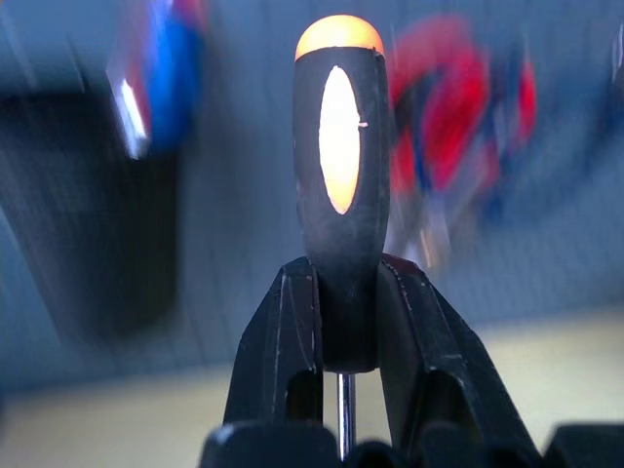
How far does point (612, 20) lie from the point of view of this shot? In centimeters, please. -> 22.3cm
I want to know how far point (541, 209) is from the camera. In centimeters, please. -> 30.7cm
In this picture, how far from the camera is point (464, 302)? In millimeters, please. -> 367mm
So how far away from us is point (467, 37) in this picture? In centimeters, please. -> 21.5cm
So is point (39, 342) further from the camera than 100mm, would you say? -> yes
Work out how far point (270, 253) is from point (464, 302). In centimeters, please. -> 19.9cm
